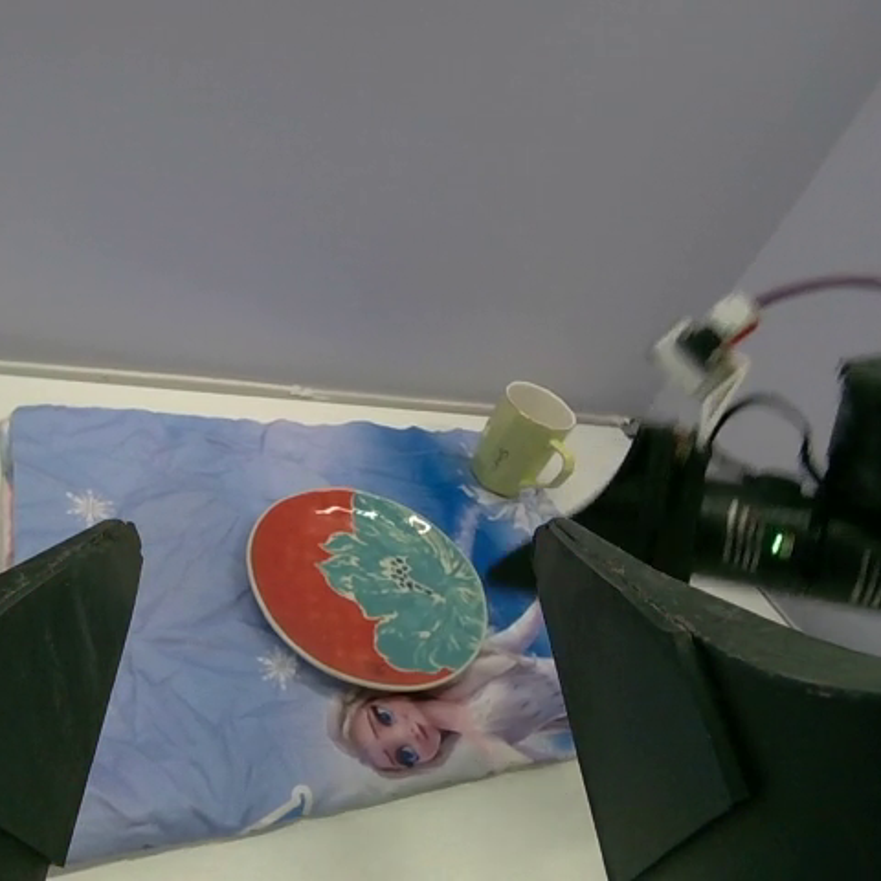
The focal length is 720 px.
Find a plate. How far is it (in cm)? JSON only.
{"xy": [366, 588], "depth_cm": 61.4}
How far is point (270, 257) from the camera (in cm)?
72.7
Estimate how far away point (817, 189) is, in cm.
86.2
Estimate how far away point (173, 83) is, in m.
0.591
